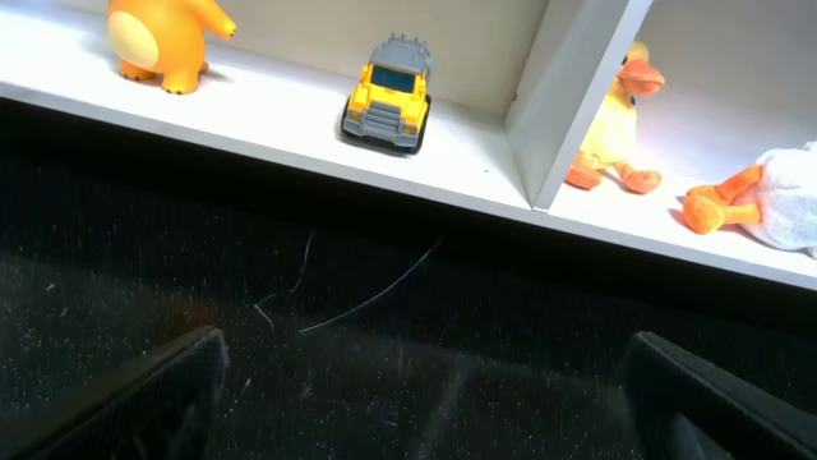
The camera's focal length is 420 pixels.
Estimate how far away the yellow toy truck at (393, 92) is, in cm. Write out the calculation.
Real size ≈ 7.6 cm
Endpoints: (379, 140), (410, 40)
Size in pixels = √((410 - 379)² + (140 - 40)²) = 105 px
Distance from the camera = focal length · real size / size in pixels = 420 · 7.6 / 105 = 30.4 cm
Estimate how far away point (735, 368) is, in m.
0.349
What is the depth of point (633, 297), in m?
0.402
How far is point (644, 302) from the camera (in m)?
0.400
